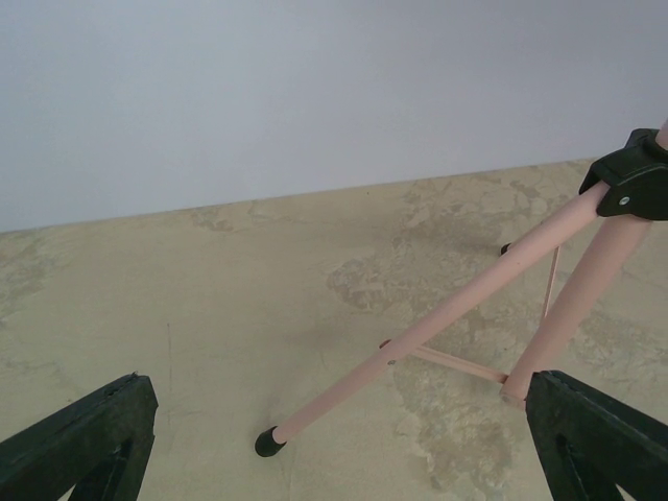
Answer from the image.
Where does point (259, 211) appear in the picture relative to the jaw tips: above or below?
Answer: Above
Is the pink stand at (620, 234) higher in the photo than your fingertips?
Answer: Yes
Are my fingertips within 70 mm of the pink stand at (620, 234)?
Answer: No
